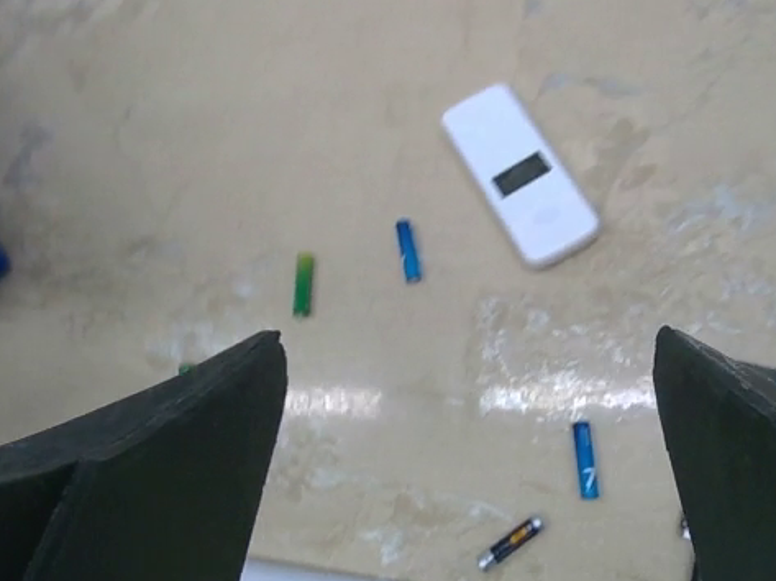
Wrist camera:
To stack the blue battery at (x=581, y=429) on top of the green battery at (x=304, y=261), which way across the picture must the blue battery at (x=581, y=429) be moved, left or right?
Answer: left
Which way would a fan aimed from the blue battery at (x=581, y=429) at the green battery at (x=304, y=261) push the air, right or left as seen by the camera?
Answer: left
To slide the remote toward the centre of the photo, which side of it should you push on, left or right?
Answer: right
